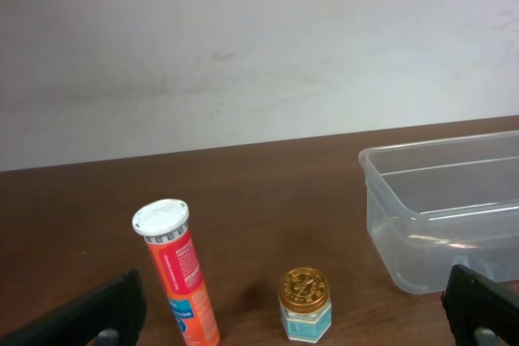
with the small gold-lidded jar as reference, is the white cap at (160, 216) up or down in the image Up.
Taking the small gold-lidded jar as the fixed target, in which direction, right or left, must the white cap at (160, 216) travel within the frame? Right.
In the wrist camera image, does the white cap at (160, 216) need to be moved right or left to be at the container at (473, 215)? Right.
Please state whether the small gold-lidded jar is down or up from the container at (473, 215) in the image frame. Down.
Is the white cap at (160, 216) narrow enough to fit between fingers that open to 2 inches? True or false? True.
